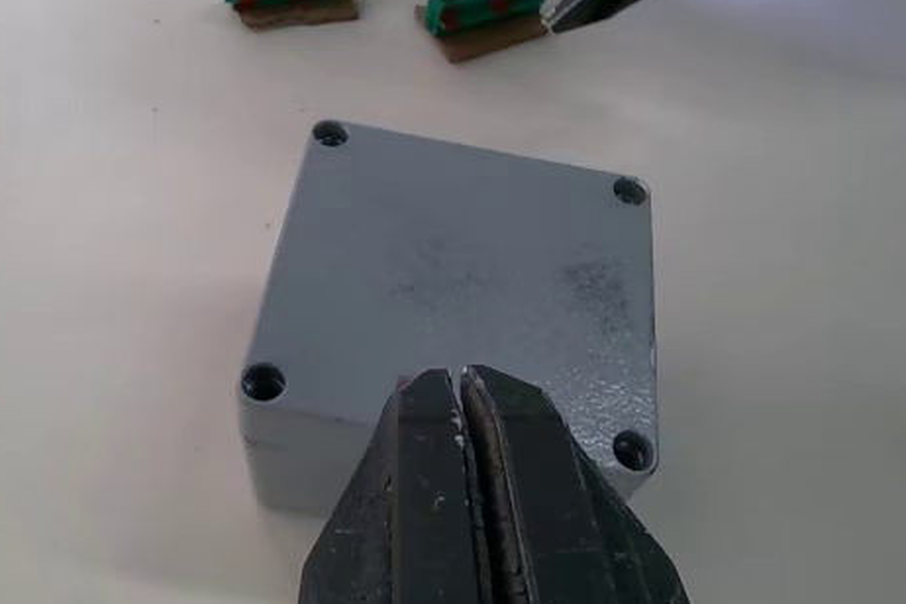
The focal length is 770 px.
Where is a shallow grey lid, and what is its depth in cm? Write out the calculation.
Pixel: (473, 279)
Edges: (257, 317), (654, 317)
Apparent size = 654 - 257 = 397 px
Physical size ≈ 7.2 cm
Distance from the camera = focal length * physical size / apparent size = 770 * 7.2 / 397 = 14.0 cm
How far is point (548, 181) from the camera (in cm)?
15.6
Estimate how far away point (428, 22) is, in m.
0.252
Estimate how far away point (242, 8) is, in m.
0.250
